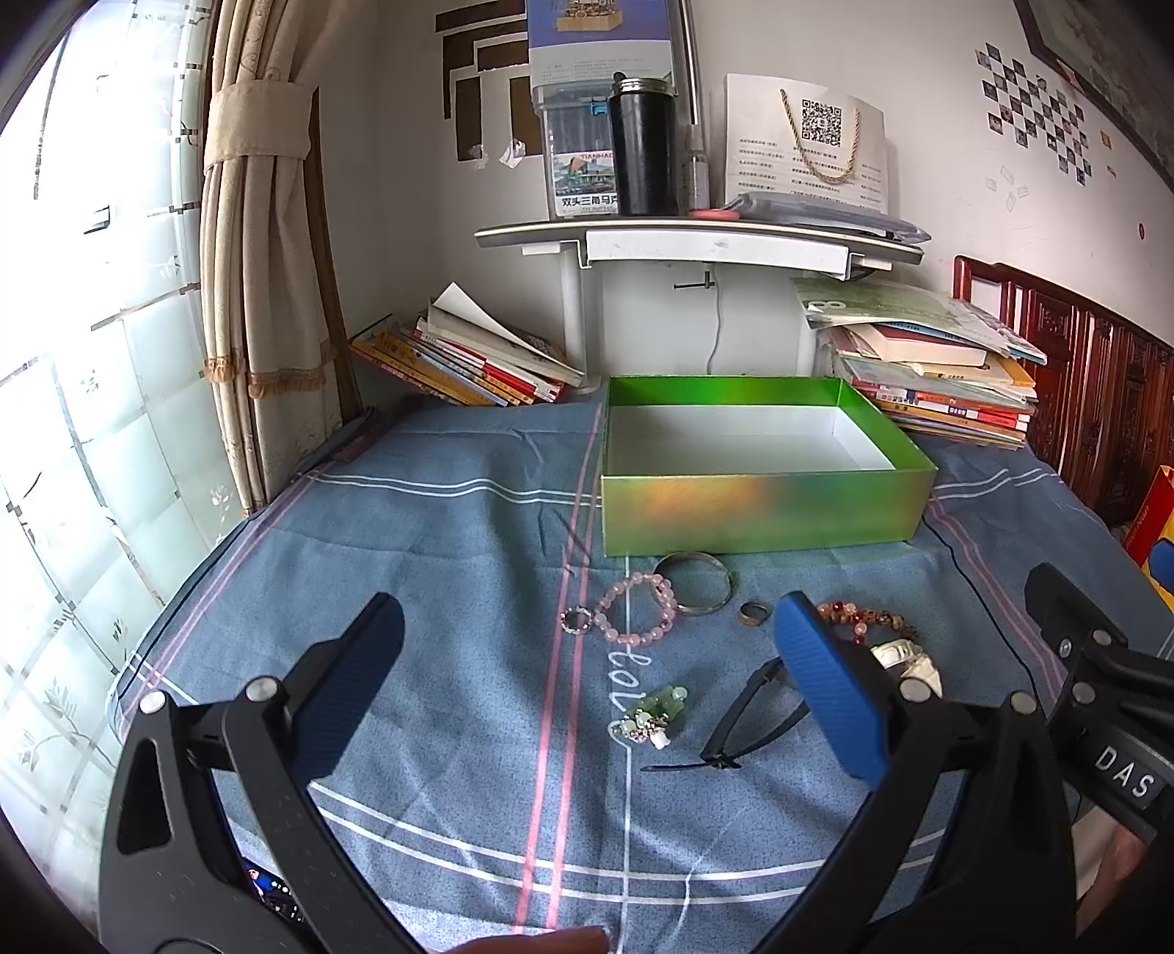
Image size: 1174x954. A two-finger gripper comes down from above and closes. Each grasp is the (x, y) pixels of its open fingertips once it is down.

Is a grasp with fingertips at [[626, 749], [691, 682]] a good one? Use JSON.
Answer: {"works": true}

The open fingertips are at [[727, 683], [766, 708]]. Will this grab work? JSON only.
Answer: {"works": true}

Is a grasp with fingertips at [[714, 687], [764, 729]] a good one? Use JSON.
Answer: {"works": true}

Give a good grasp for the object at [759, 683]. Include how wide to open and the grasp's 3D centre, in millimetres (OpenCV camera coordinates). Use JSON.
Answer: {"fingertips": [[715, 686], [767, 717]], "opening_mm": 37, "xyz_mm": [87, 133, 220]}

